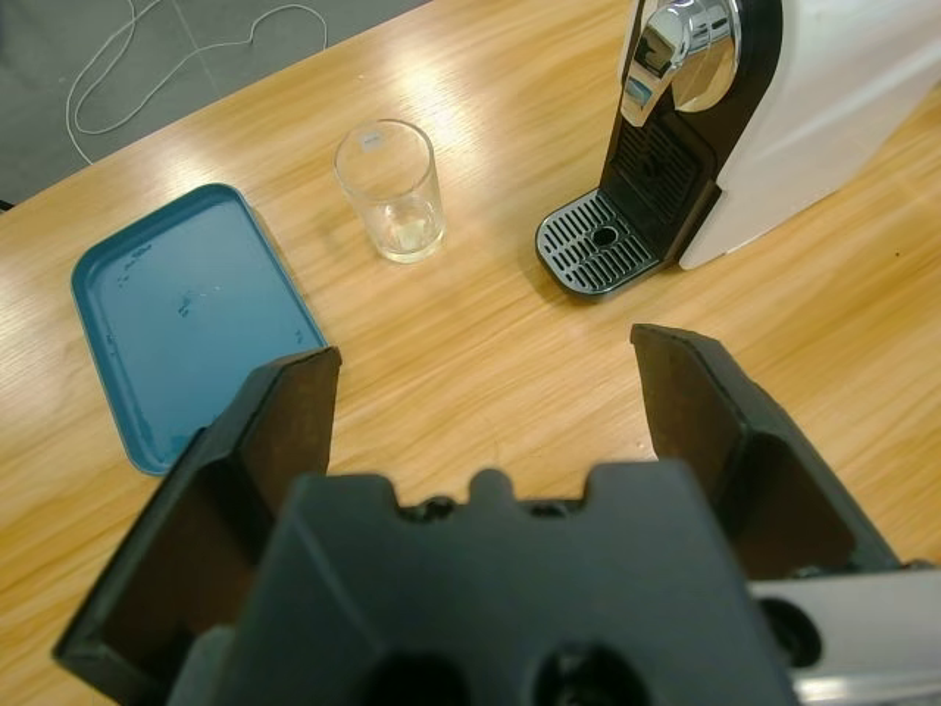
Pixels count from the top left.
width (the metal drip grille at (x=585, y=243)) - 7.2 cm
